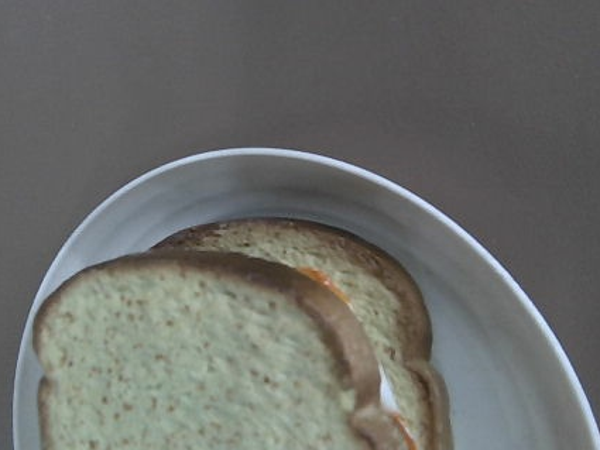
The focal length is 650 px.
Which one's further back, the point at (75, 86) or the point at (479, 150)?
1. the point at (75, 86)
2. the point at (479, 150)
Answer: 1
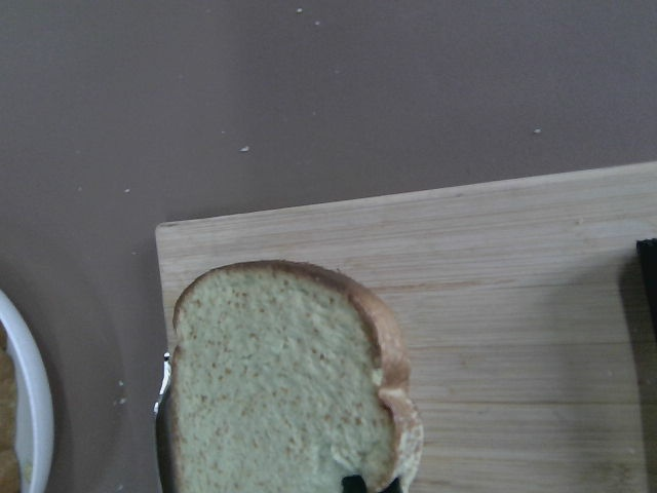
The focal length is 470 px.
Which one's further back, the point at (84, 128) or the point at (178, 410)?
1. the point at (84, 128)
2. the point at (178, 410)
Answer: 1
